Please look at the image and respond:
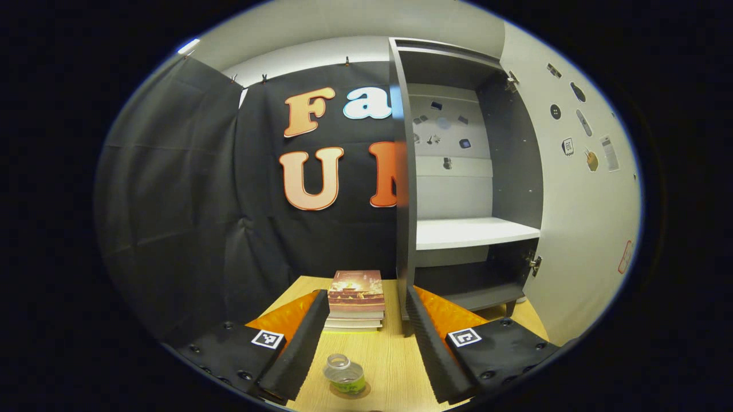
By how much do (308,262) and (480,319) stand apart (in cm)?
87.0

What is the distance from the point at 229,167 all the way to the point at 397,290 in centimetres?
102.7

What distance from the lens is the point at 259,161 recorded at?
80.4 cm

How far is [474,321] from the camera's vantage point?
75mm

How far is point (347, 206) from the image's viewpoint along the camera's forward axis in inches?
30.39

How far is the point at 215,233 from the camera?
607 mm

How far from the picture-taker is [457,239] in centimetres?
32.1

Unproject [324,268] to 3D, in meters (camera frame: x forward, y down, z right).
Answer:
(0.831, 0.331, -0.201)

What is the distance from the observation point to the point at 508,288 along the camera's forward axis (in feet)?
1.143

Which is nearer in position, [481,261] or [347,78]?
[481,261]

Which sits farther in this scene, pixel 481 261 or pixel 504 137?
pixel 481 261

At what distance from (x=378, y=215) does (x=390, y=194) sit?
10.9 centimetres

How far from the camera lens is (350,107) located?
29.27 inches

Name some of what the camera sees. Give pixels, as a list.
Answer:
- desk (394,355)

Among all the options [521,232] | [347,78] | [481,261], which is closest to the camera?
[521,232]

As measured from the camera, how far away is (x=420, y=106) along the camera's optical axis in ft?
1.874

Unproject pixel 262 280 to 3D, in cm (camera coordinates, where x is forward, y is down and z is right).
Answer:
(82.2, 45.6, -57.1)

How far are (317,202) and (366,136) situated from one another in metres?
0.394
